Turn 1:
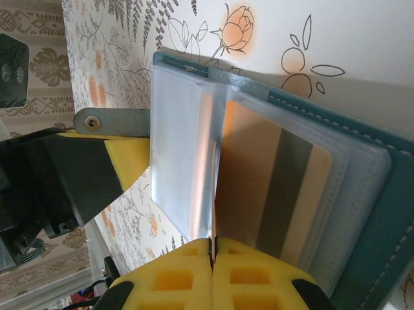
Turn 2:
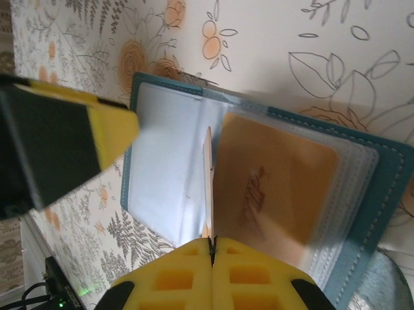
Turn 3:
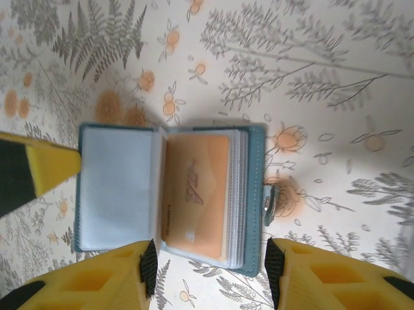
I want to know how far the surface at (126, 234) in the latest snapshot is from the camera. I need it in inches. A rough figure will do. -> ~8 inches
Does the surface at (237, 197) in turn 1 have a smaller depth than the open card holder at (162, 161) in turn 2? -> yes
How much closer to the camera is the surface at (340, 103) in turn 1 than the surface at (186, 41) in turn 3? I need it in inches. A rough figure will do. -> 5 inches
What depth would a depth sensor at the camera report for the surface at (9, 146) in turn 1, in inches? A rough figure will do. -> ~6 inches
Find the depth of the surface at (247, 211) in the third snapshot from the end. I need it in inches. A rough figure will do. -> ~4 inches
